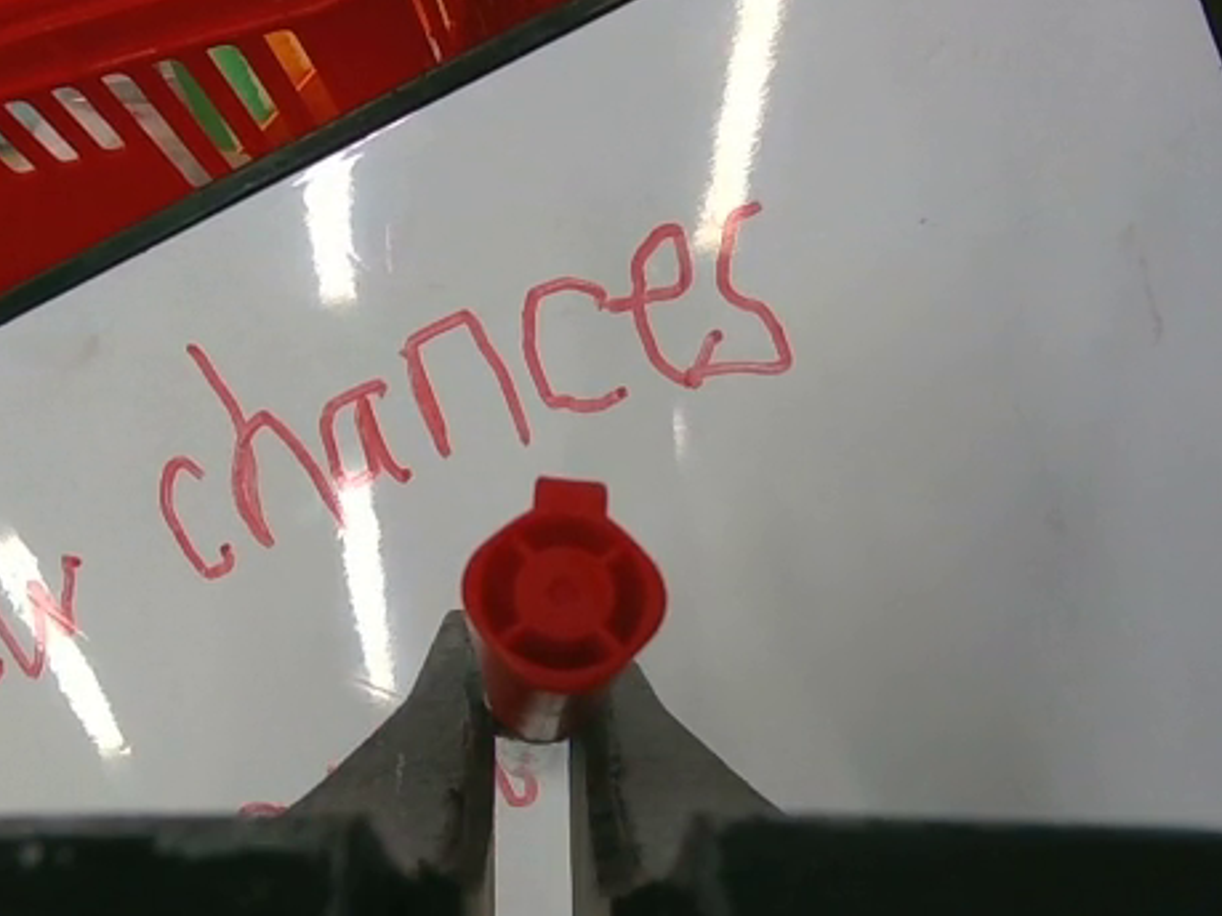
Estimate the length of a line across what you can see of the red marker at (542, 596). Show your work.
True size ≈ 1.3 cm
Edges: (488, 542), (618, 672)
Apparent size = √((618 − 488)² + (672 − 542)²) = 184 px
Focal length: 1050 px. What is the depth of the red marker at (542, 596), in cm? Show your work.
Distance = focal length × true size / apparent size = 1050 × 1.3 / 184 = 7.4 cm
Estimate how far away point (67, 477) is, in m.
0.217
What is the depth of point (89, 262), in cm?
21.0
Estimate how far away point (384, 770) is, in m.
0.090
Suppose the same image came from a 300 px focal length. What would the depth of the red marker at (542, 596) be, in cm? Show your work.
Distance = focal length × true size / apparent size = 300 × 1.3 / 184 = 2.1 cm
